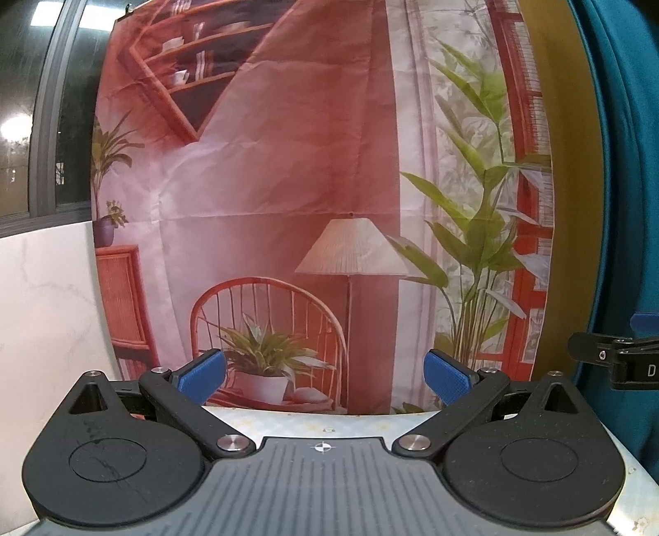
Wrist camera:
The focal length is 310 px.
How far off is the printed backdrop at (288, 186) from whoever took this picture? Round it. approx. 65 centimeters
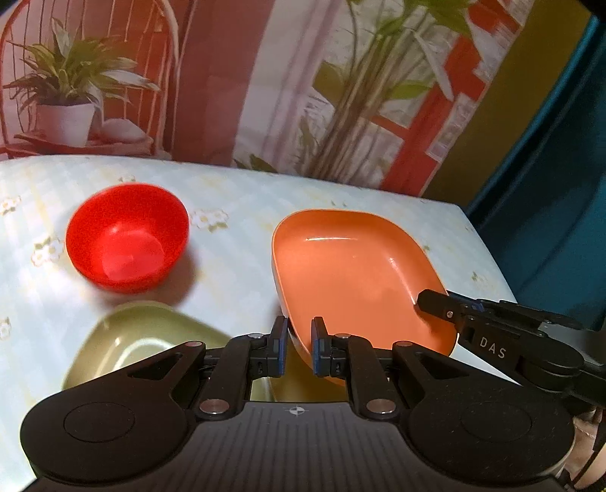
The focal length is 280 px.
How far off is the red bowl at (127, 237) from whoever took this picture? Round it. approx. 26 centimeters
